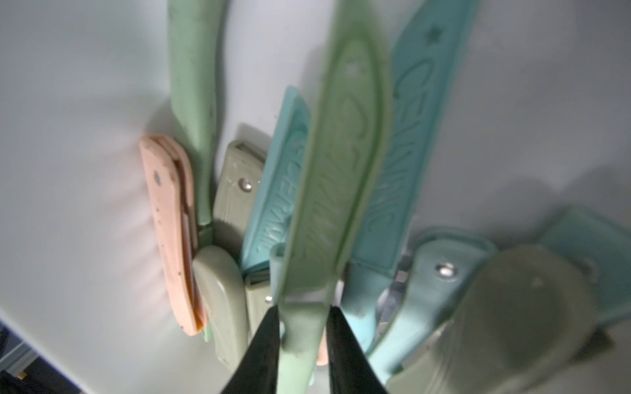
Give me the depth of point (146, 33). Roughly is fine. About 7 centimeters.
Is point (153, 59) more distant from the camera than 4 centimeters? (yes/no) Yes.
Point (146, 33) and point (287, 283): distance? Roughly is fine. About 9 centimeters.
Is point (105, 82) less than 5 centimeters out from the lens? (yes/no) No.
